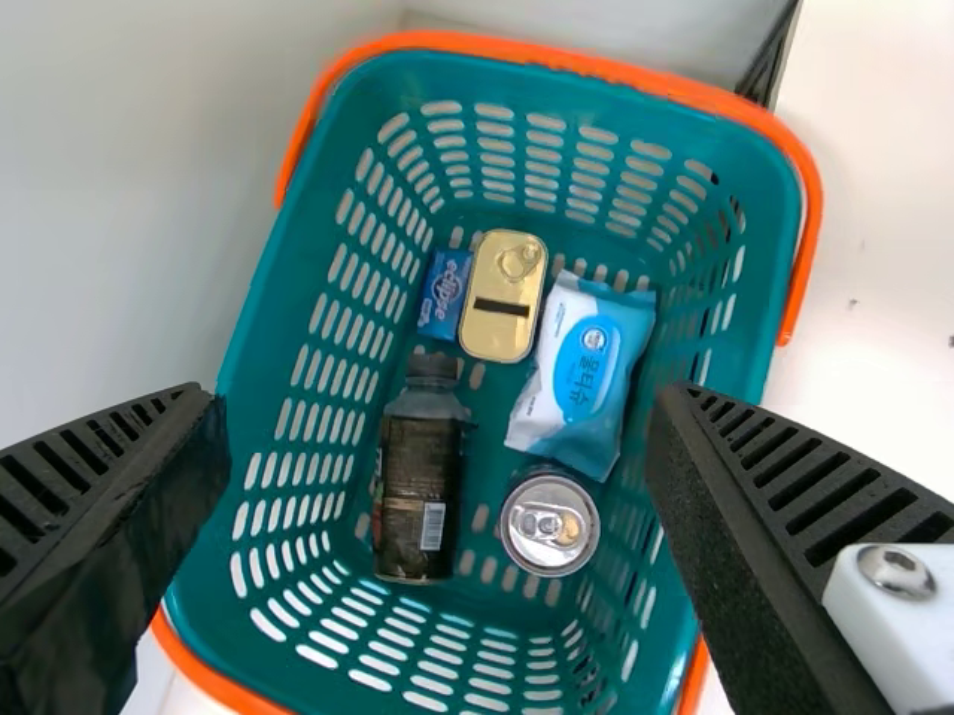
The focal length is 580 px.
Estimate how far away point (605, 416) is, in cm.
41.9
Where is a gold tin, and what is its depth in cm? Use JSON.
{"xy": [509, 271], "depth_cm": 44.7}
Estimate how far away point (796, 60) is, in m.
0.354
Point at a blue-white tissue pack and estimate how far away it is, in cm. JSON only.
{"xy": [594, 326], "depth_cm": 43.1}
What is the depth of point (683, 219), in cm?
40.0
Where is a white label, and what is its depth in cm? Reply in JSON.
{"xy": [433, 532], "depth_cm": 40.7}
